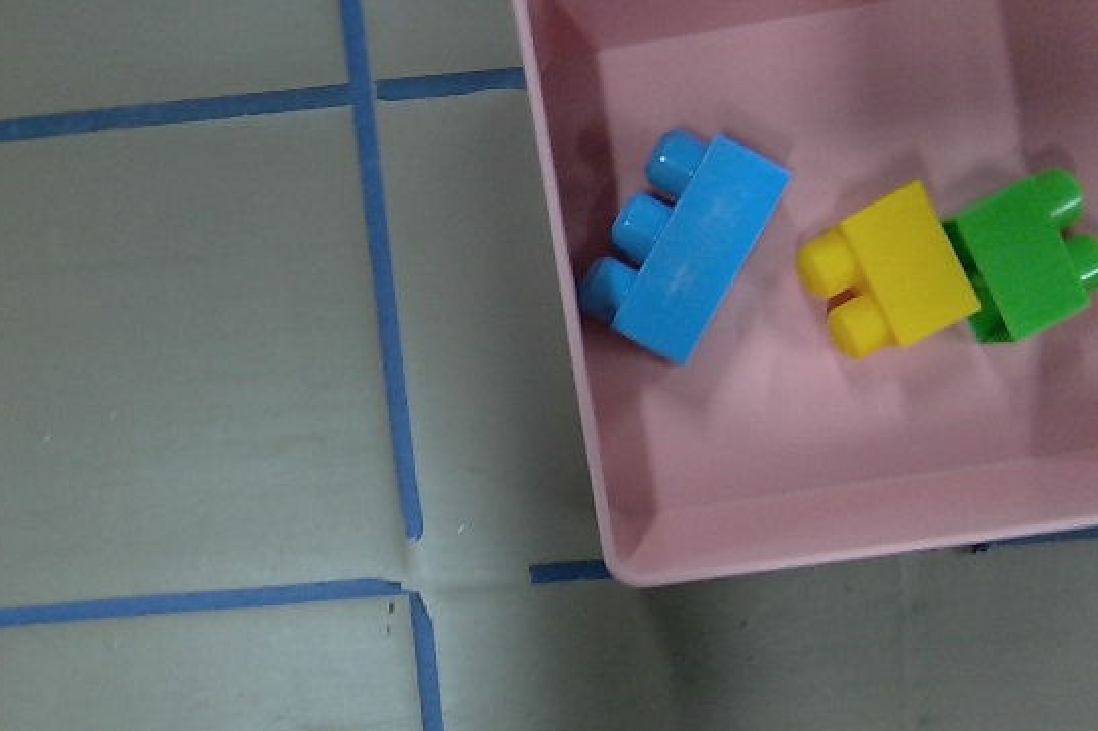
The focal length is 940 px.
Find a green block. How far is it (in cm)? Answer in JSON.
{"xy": [1032, 276], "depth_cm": 40.6}
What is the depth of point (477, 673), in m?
0.471
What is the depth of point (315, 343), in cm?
45.4
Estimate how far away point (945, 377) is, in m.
0.445
